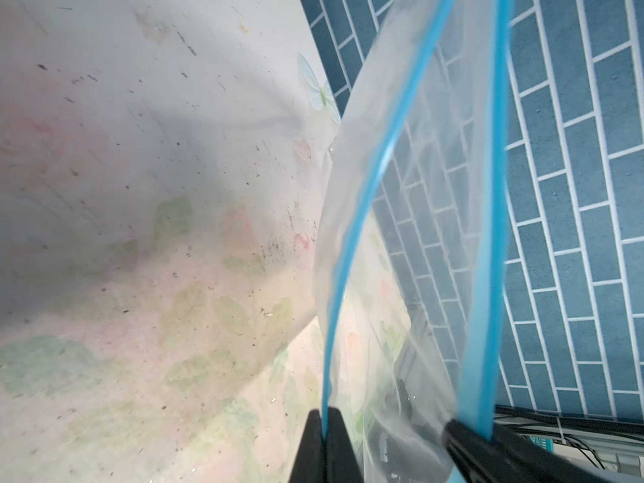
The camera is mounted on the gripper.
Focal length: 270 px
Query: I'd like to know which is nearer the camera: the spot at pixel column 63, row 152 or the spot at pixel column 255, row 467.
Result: spot at pixel column 63, row 152
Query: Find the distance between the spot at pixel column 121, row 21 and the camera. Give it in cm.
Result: 23.8
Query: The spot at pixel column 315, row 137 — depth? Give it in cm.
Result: 43.0
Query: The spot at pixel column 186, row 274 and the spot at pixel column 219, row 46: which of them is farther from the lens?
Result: spot at pixel column 219, row 46
